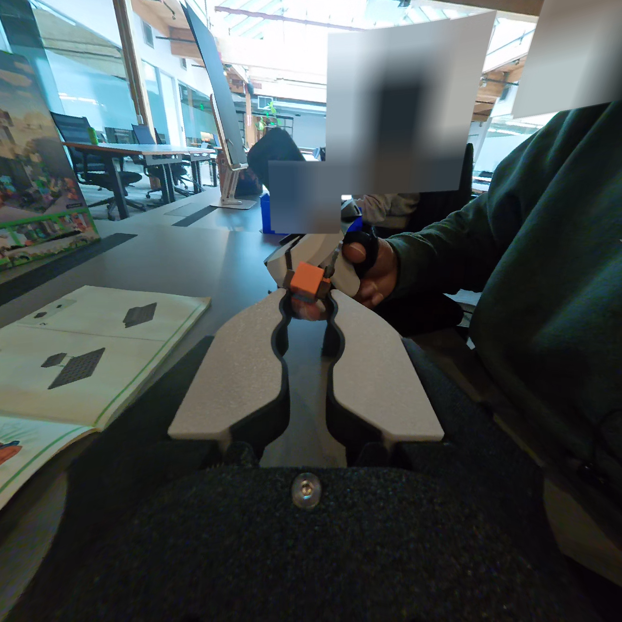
Depth to the spot at pixel (369, 572), please. Report lengths in centimeters. No need to be exact. Answer in JSON. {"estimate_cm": 4}
What's the spatial distance between the spot at pixel (579, 276) and the spot at pixel (398, 203) in centimeters? No need to be exact. Answer in JSON. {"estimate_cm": 93}
How far away does the spot at pixel (579, 276) sit from the point where this was shot in centimeters? No need to be exact. Answer in JSON. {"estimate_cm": 21}
depth of the spot at pixel (37, 193)
Report lengths in centimeters. No need to be exact. Answer in JSON. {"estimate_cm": 41}
Calculate the distance from the spot at pixel (365, 620) to the spot at pixel (7, 74). Report lengths in centimeters. No need to be exact. Answer in JSON. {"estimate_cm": 66}
Compute the depth of the spot at pixel (524, 215) in camera coordinates. Report lengths in centimeters. No need to be exact. Answer in JSON. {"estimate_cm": 29}
Which one is closer up, the spot at pixel (365, 620) or the spot at pixel (7, 74)? Answer in JSON. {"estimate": "spot at pixel (365, 620)"}
Tell me the distance from the camera to the spot at pixel (398, 203). Report lengths in centimeters. No need to be exact. Answer in JSON. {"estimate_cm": 104}
